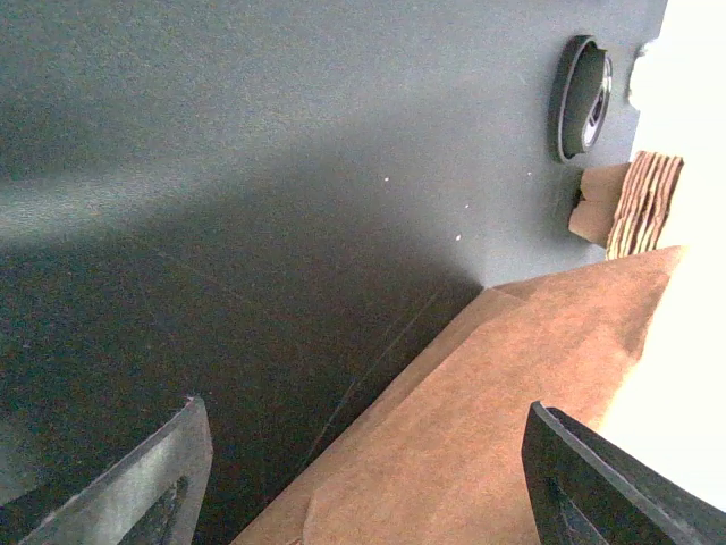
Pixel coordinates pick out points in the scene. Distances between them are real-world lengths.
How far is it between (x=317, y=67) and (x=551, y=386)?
13.5 cm

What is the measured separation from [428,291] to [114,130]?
0.164 m

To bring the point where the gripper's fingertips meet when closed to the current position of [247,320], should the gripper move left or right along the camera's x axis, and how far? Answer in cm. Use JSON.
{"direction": "left", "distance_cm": 3.7}

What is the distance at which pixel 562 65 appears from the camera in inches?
11.74

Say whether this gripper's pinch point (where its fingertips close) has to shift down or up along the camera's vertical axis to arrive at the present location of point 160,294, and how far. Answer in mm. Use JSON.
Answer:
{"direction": "up", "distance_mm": 28}

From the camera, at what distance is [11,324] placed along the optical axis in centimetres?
8.9

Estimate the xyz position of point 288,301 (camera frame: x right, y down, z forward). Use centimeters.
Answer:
(-2.5, 0.8, 15.0)

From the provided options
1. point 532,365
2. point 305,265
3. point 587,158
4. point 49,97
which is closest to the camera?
point 49,97

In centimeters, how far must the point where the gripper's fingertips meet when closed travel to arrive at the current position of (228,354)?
5.8

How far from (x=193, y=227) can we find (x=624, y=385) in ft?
0.471

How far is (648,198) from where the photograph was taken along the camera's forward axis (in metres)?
0.371

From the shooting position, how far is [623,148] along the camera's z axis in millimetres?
543

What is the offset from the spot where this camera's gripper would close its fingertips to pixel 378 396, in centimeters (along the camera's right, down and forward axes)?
(0.6, 2.5, 11.9)

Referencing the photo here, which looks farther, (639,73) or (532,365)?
(639,73)

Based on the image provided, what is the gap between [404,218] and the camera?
0.194 metres

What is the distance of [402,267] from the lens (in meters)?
0.203

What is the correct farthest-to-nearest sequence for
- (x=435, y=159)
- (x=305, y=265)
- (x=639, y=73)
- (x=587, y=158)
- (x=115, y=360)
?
(x=639, y=73) > (x=587, y=158) > (x=435, y=159) > (x=305, y=265) > (x=115, y=360)

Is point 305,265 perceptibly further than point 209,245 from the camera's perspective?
Yes

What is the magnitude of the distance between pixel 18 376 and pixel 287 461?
0.340 feet

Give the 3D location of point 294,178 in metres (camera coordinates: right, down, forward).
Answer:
(-0.022, -0.030, 0.138)

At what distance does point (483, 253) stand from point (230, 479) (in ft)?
0.631

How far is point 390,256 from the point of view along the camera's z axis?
0.634 feet

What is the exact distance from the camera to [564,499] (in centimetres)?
8.0

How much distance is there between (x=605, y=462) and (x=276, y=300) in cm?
10.5

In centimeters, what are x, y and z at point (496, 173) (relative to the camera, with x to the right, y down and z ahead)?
(7.7, -6.0, 25.9)

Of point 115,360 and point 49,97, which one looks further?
point 115,360

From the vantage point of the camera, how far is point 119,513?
0.063m
